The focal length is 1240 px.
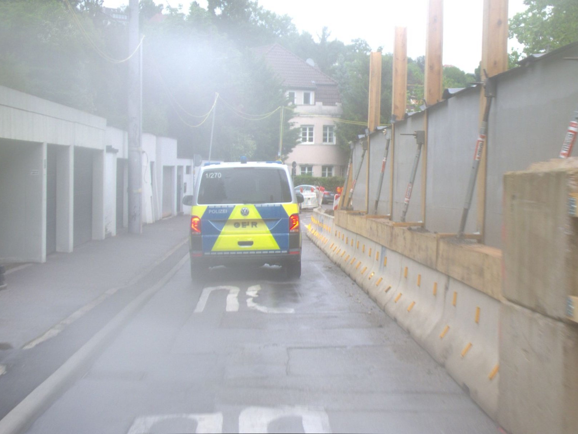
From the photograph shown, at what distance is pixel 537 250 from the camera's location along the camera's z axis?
725 centimetres

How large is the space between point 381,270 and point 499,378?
9.25 meters

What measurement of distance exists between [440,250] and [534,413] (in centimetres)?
550

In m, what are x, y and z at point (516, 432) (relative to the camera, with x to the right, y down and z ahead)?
(1.37, 1.29, 7.51)

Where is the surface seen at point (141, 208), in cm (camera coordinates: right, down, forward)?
(-447, -27, 3757)

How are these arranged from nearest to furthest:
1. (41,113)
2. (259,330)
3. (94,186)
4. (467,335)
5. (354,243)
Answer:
1. (467,335)
2. (259,330)
3. (41,113)
4. (354,243)
5. (94,186)

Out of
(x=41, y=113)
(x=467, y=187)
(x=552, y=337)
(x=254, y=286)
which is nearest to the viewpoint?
(x=552, y=337)

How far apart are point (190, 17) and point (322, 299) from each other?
55.1m

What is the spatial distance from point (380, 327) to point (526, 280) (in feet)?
17.8

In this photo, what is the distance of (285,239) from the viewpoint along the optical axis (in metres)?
19.4

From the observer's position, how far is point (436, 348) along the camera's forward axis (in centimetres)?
1121

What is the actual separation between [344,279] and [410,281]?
14.4 ft

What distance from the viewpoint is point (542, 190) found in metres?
7.13

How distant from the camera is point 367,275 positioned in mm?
19602

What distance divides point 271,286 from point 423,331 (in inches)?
209

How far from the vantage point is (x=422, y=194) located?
16.1 m

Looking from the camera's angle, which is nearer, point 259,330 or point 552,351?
point 552,351

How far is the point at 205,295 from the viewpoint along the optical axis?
16681 millimetres

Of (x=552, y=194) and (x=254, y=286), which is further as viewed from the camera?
(x=254, y=286)

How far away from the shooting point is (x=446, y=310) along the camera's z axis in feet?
38.6

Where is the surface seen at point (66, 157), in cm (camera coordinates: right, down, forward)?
(-467, -124, 2589)

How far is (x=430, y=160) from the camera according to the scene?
16.5 m

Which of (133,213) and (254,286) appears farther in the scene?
(133,213)
